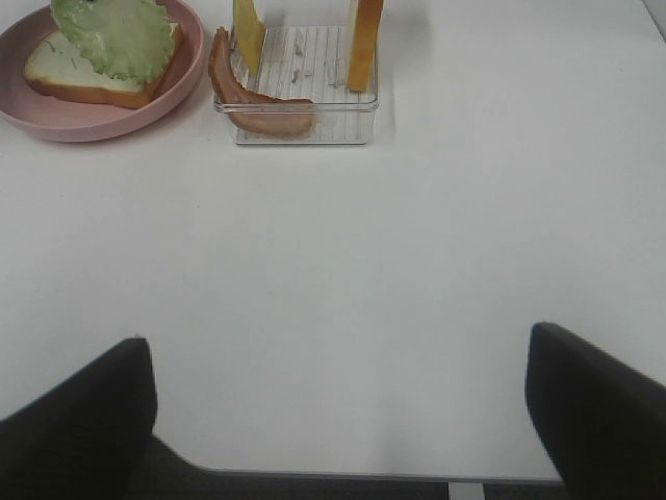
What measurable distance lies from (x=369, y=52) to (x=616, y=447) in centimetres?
39.7

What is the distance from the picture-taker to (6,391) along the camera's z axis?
327 mm

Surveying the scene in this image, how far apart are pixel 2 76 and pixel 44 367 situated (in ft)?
0.970

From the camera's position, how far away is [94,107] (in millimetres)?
469

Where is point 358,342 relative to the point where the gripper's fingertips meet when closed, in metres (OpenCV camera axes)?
(0.016, 0.040, 0.215)

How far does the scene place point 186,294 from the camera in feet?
1.180

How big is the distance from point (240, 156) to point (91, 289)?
0.152m

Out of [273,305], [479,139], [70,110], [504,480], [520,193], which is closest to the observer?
[504,480]

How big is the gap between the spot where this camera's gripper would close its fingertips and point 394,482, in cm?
20.6

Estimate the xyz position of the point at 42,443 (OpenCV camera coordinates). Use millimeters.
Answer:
(-43, 31, 77)

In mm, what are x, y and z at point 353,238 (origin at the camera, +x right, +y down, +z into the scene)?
(15, 5, 381)

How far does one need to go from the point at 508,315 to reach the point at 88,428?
0.297 meters

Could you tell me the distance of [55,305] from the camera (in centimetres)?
35.9

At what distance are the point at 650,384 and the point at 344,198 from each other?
320 millimetres

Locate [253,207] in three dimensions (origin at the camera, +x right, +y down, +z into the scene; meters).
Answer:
(-0.061, -0.018, 0.399)

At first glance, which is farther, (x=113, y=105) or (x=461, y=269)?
(x=113, y=105)

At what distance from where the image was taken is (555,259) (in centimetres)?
36.4

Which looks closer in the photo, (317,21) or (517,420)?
(517,420)

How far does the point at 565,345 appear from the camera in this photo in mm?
104

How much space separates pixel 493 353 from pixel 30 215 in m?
0.353

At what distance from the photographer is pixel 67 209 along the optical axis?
1.330 feet

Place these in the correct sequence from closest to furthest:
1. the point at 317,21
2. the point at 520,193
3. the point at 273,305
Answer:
the point at 273,305
the point at 520,193
the point at 317,21

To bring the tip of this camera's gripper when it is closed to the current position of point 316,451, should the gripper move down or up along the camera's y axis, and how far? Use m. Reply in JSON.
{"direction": "down", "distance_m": 0.095}

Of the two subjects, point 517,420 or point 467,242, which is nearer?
point 517,420

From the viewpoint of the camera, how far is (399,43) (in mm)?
508

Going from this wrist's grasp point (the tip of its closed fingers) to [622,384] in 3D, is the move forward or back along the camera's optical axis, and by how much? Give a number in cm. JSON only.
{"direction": "back", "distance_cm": 3.2}

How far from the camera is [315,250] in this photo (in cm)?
37.6
